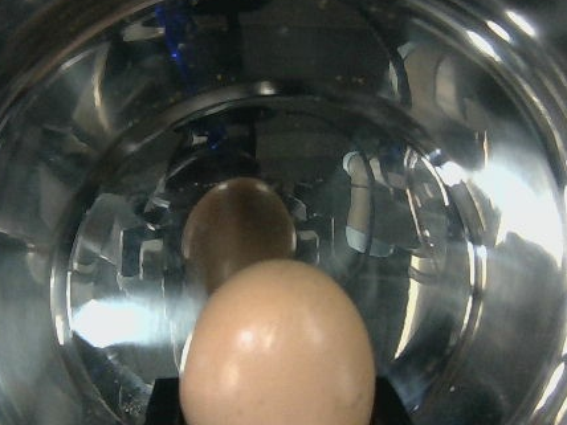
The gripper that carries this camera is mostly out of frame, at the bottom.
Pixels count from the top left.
**whats the distance to the tan egg at (x=278, y=364) from the gripper fingers
In cm, please. A rough figure will do. Reply in plain English.**
4 centimetres in a straight line.

